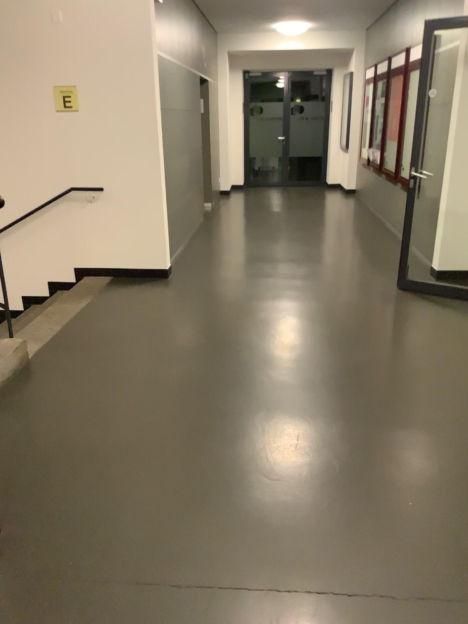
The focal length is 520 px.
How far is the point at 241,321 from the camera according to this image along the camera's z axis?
3.99m

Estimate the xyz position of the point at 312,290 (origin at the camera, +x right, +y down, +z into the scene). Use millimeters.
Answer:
(719, -137, 4684)

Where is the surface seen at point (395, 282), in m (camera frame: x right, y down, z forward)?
(1.51, -0.21, 4.82)

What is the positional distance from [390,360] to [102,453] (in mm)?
1892

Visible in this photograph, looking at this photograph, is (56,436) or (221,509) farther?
(56,436)

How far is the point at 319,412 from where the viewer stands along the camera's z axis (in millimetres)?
2766

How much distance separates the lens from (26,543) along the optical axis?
192 centimetres

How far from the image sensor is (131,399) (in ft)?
9.53

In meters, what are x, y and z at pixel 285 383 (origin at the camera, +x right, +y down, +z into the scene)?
(0.31, 0.46, 3.08)

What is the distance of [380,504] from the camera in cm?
209

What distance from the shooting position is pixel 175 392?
9.79 feet

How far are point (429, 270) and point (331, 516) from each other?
3.12m

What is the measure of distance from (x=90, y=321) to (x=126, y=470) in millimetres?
1927

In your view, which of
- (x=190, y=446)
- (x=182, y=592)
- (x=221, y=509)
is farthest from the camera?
(x=190, y=446)

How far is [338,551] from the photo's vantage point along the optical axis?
1.87 meters

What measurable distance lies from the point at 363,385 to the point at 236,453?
0.99m

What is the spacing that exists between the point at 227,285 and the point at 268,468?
106 inches

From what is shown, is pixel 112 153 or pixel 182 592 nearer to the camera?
pixel 182 592

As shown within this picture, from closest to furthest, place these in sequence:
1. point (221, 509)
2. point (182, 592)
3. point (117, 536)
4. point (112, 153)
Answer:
point (182, 592)
point (117, 536)
point (221, 509)
point (112, 153)

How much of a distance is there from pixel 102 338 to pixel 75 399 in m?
0.86

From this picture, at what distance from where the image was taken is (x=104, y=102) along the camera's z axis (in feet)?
15.9

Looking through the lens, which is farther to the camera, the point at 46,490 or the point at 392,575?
the point at 46,490

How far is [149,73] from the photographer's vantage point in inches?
180
